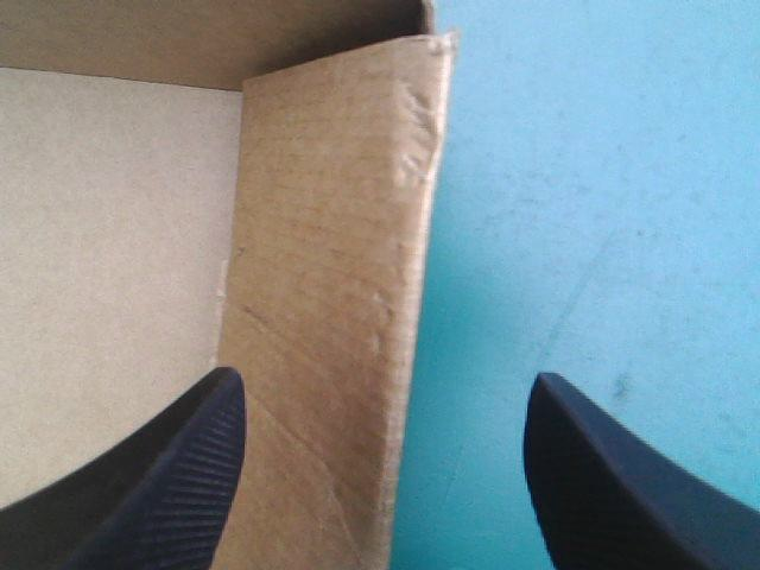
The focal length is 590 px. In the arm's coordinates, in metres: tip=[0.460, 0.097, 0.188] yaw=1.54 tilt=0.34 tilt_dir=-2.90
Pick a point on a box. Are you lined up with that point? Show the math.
Box: pixel (196, 225)
Where the gripper would land: (406, 334)
Gap right in the image ≈ -0.081 m
Gap up in the image ≈ 0.040 m
Image right, in the arm's axes = (cos(yaw), sin(yaw)) = (cos(1.54), sin(1.54)) = (0.031, 1.000)
Image up, in the arm's axes = (-sin(yaw), cos(yaw)) = (-1.000, 0.031)
Move = gap right × image right + gap up × image up = -0.081 × (0.031, 1.000) + 0.040 × (-1.000, 0.031) = (-0.043, -0.080) m
New position = tip + move = (0.460, 0.097) + (-0.043, -0.080) = (0.417, 0.017) m
Length of the move = √((-0.043)² + (-0.080)²) = 0.091 m
Lined up (within 0.02 m)? 0.091 ≥ 0.02, so no
